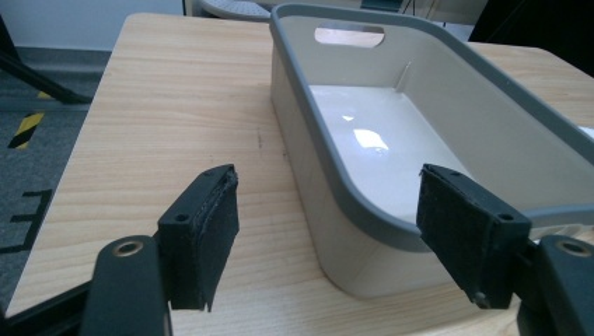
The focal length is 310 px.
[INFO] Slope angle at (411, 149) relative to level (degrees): 1
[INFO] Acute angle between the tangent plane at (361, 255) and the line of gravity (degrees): 7
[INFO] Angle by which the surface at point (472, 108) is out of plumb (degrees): 3
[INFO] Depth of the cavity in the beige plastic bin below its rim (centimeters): 9
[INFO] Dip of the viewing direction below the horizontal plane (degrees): 44
